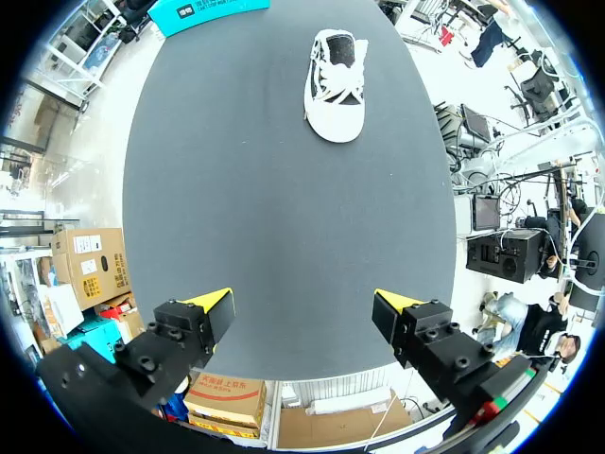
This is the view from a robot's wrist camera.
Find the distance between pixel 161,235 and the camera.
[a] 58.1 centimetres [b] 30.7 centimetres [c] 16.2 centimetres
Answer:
[b] 30.7 centimetres
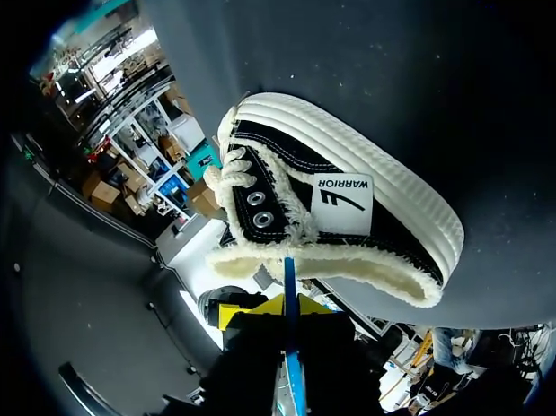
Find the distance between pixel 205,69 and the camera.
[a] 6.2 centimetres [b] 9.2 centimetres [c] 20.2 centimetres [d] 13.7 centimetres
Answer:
[c] 20.2 centimetres
